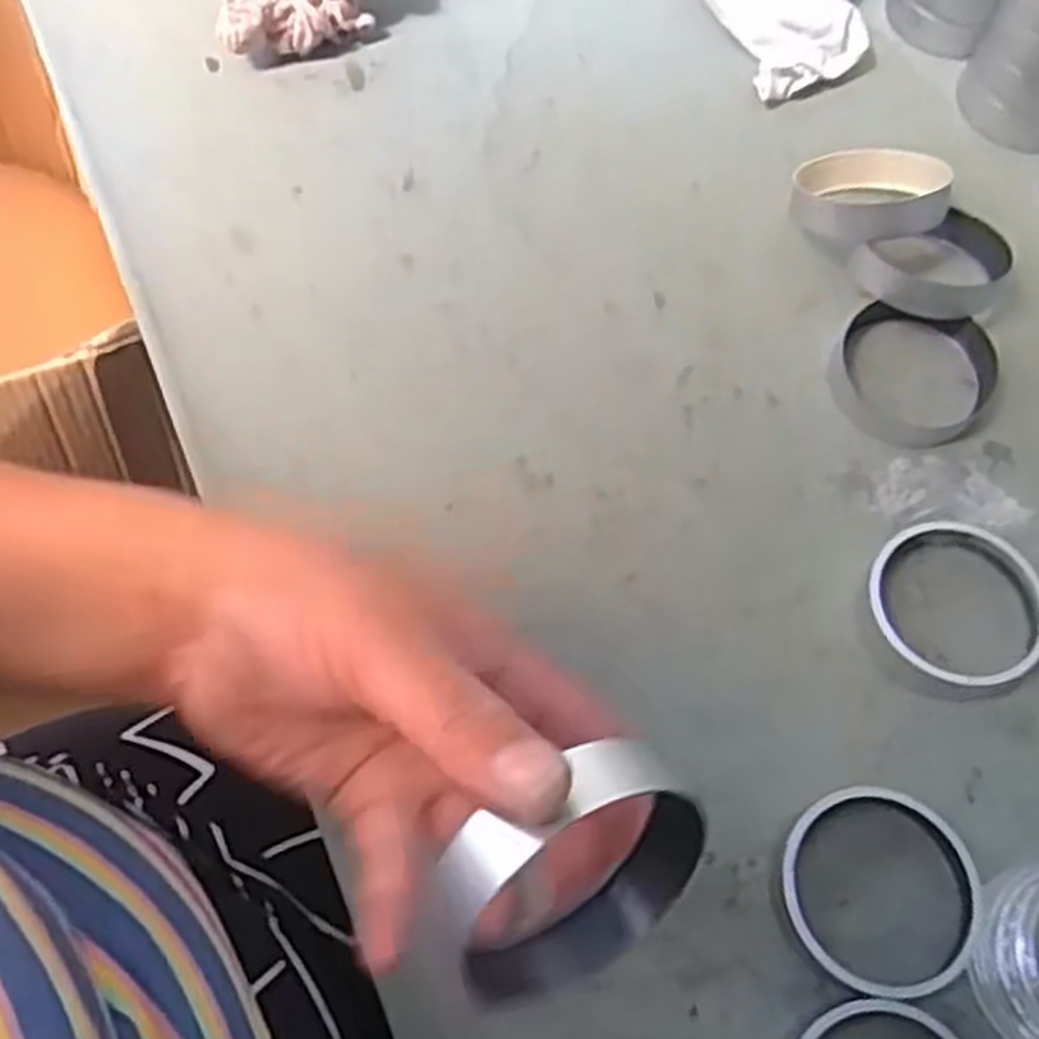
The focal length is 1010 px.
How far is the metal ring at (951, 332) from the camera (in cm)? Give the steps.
Opposite edges: (827, 374), (999, 374)
Physical size: about 7.6 cm
Size in pixels = 999 - 827 = 172 px
Distance = focal length * physical size / size in pixels = 1010 * 7.6 / 172 = 44.6 cm
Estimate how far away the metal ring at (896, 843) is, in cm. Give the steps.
Opposite edges: (878, 787), (878, 997)
Physical size: about 7.4 cm
Size in pixels = 997 - 787 = 210 px
Distance = focal length * physical size / size in pixels = 1010 * 7.4 / 210 = 35.6 cm
